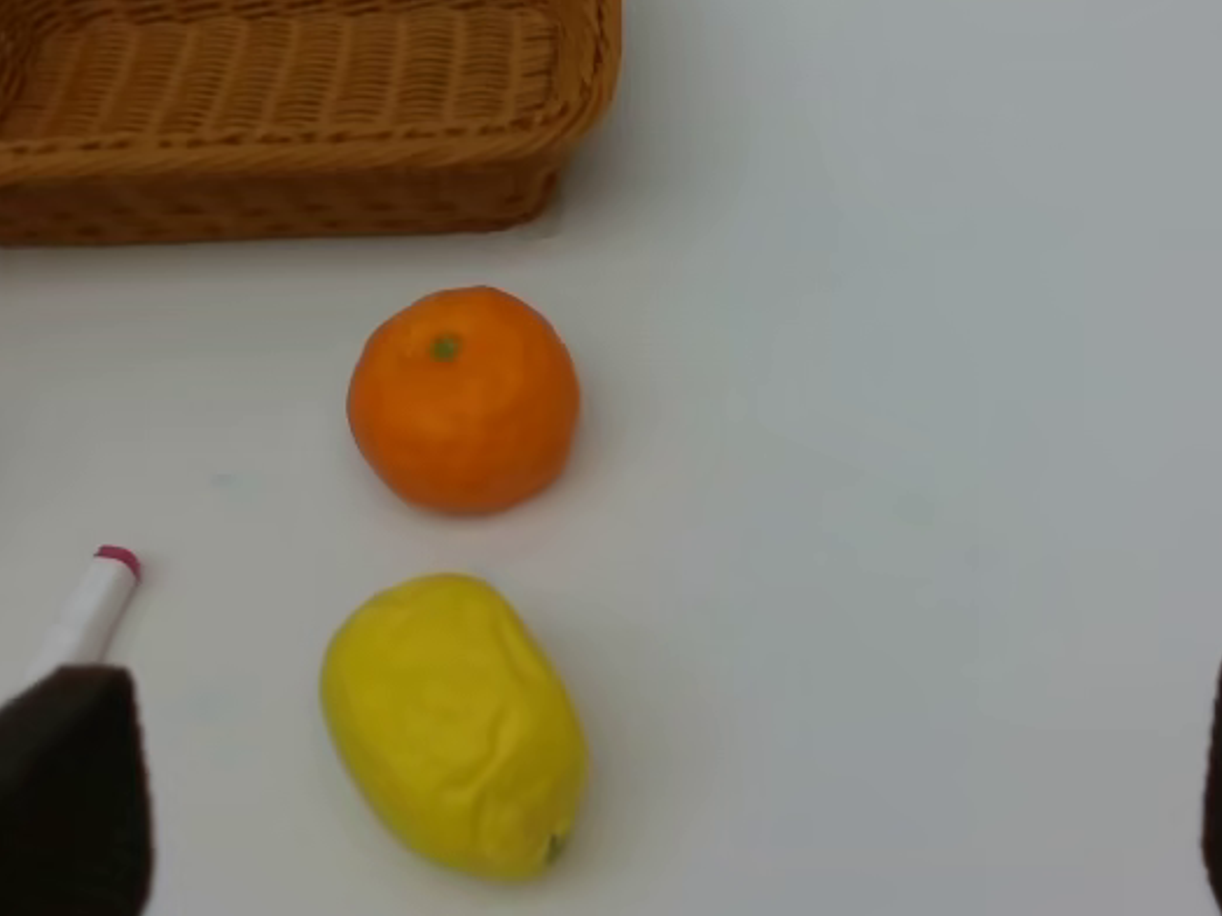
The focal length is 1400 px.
The tan basket located at (358, 47) stays put while the lemon located at (452, 718) is moved to it. Is that move closer to the camera or farther from the camera?
farther
Horizontally in the photo, is the path from the tan basket located at (358, 47) to the marker located at (78, 641) to the right or to the left?
left
To place the marker located at (78, 641) at the orange-coloured fruit located at (461, 410), which direction across the image would it travel, left or right?
right
To get to the lemon located at (452, 718) in this view, which way must the marker located at (78, 641) slide, left or right?
right
Is the lemon located at (452, 718) wider than a width of 3.1 centimetres? Return a boolean.
true
Is the orange-coloured fruit located at (461, 410) too wide to fit in the gripper, which opens to 20 centimetres? Return a boolean.
false
